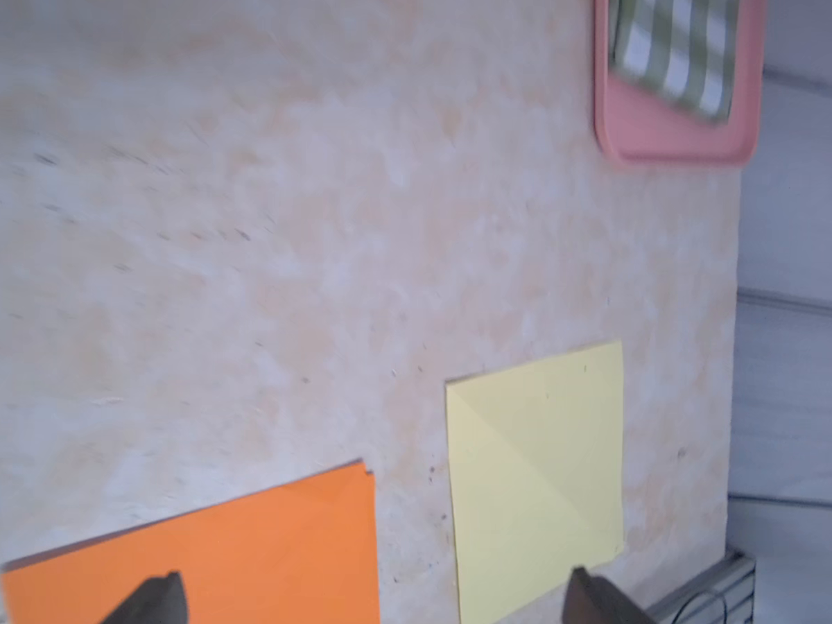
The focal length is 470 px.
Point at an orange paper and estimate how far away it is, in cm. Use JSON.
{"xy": [273, 557], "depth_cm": 27.6}
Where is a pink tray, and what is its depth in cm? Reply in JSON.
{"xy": [643, 130], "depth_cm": 37.8}
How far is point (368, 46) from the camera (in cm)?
27.2
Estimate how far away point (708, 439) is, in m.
0.479
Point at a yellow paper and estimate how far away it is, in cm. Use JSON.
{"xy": [532, 419], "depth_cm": 36.3}
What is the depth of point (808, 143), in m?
0.450
